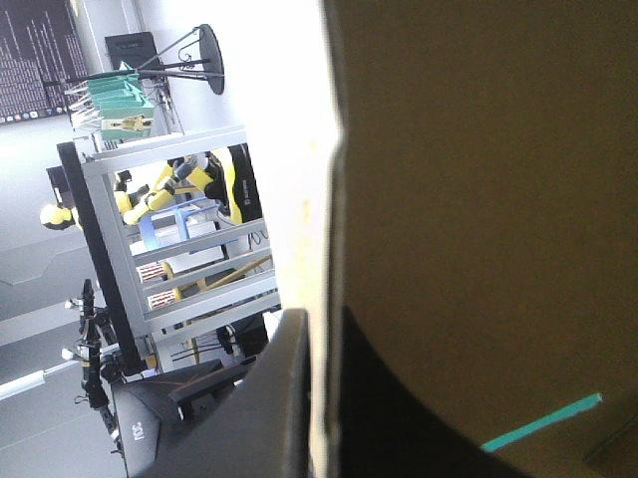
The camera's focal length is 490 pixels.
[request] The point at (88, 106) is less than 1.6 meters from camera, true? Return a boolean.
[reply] false
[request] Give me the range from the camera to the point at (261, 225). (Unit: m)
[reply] 2.89 meters.
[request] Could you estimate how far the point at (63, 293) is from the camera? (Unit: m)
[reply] I'd say 4.63 meters.
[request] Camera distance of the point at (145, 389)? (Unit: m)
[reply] The depth is 1.52 meters.
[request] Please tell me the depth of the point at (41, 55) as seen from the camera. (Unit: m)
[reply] I'd estimate 4.60 meters.
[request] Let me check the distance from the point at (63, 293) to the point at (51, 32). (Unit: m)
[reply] That's roughly 2.42 meters.
